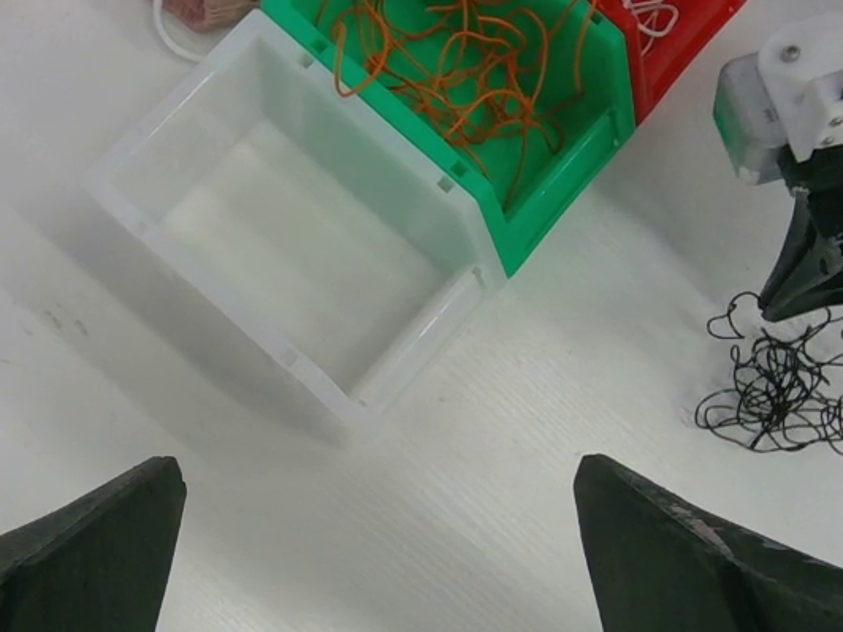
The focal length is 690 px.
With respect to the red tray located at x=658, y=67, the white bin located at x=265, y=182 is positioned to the left in the frame.
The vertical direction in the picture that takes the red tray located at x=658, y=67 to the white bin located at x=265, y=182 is down.
